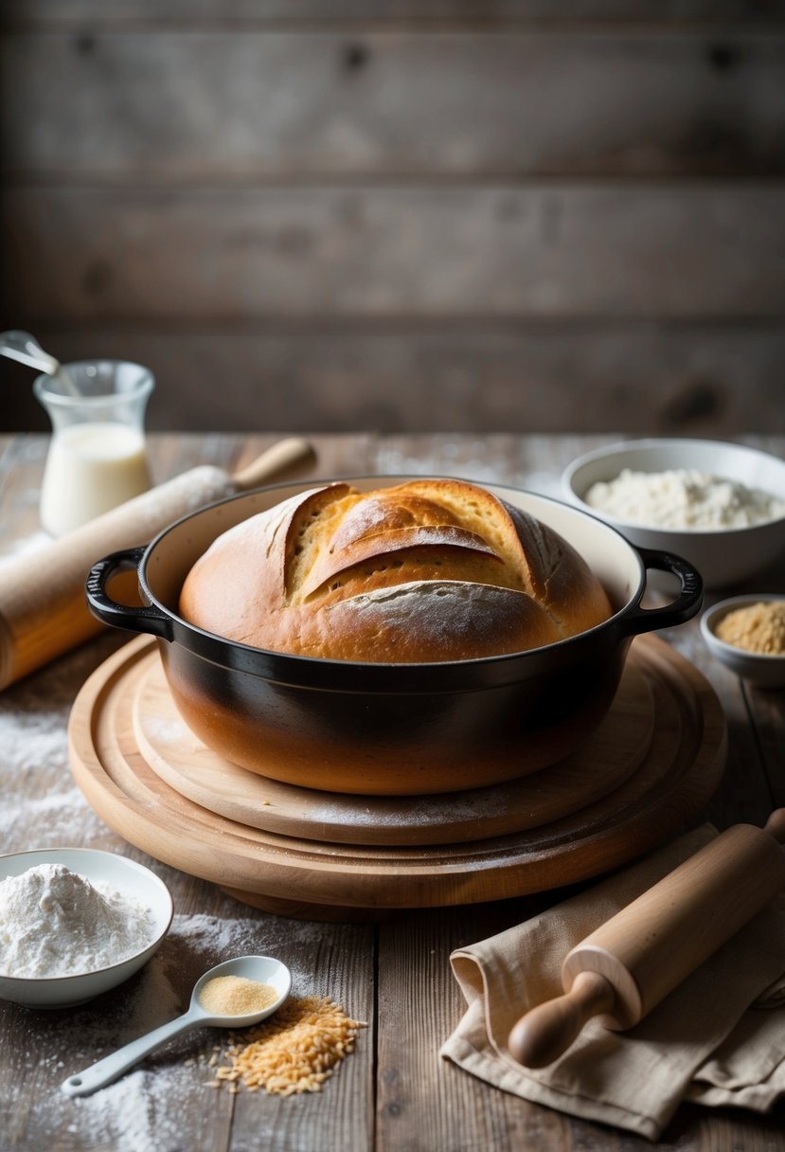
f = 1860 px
**Quick one: the glass pitcher or the surface at (x=116, y=765), which is farther out from the camera? Format: JSON**
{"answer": "glass pitcher"}

**How far is the loaf of bread @ (x=394, y=576) to the black dutch oven @ (x=391, y=697), in m? Format: JSON**
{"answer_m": 0.088}

**Please tell me the depth of the black dutch oven as seen from the camera. I need it in m. Format: JSON**
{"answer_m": 0.898}

**Tell me the distance from the viewpoint to the loaf of bread. I need it in m. Format: JSON**
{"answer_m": 0.964}

**So how far away from us is the surface at (x=571, y=820) in this picture, in m? Format: JSON**
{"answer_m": 0.953}

